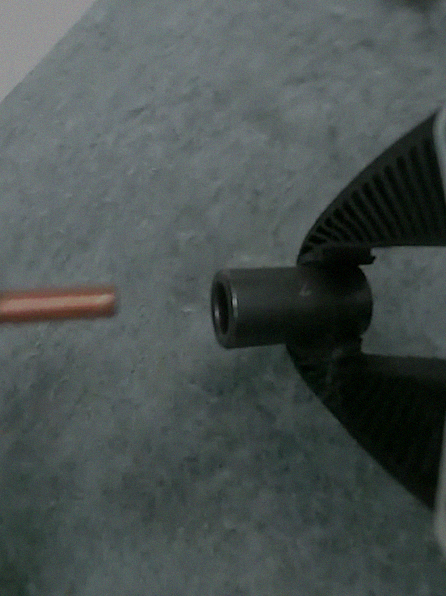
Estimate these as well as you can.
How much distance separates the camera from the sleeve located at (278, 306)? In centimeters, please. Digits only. 10.7
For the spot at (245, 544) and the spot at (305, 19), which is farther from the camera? spot at (305, 19)
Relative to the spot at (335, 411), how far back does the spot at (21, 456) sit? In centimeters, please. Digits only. 13.8
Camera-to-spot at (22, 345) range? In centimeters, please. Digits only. 27.5
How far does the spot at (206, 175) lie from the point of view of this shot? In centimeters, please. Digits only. 25.2
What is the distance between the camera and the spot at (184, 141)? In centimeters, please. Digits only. 27.1
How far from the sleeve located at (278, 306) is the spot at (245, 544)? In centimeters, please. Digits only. 11.2
